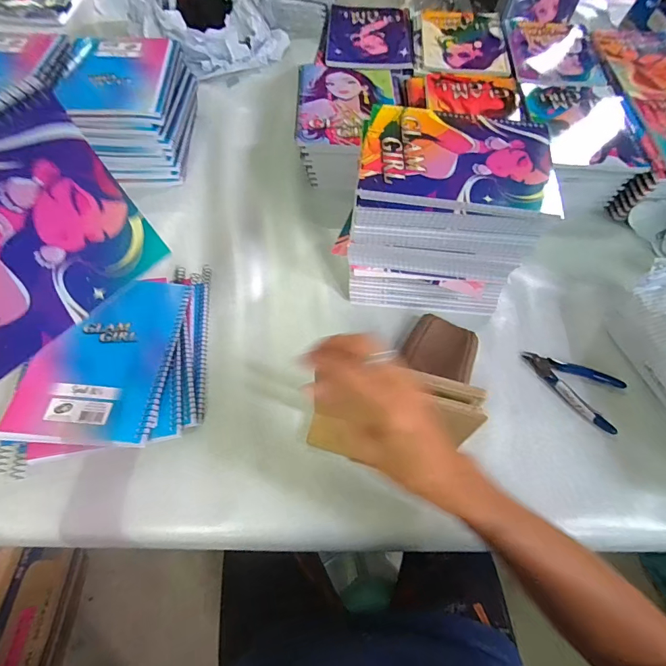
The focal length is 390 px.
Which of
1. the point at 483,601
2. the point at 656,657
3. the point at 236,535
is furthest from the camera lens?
the point at 483,601

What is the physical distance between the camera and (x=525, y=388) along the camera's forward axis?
1.568 feet

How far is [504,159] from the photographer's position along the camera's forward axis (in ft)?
1.341

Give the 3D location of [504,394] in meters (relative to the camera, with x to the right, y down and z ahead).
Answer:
(0.210, 0.075, 0.474)

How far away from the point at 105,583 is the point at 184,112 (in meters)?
1.167

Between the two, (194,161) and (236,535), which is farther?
(194,161)

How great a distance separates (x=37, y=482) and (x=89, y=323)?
0.570 feet

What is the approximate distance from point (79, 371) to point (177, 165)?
0.372 meters

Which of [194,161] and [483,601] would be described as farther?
[194,161]

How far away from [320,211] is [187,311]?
0.259 m

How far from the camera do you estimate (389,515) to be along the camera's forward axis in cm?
38.2

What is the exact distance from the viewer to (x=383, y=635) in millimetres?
430

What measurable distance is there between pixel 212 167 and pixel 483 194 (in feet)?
1.554

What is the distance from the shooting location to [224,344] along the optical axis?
48.6 centimetres

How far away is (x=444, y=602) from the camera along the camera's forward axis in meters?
0.499

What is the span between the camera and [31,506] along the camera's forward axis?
0.387m

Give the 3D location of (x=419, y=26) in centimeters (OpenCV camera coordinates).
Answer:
(16.5, -58.3, 73.7)

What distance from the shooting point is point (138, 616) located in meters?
1.008

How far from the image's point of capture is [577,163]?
594 mm

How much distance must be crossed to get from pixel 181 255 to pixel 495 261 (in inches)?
16.50

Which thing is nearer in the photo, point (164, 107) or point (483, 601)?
point (483, 601)

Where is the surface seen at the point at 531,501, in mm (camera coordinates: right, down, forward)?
(209, 178, 410)

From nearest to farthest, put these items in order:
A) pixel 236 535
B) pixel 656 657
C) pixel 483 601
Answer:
pixel 656 657
pixel 236 535
pixel 483 601
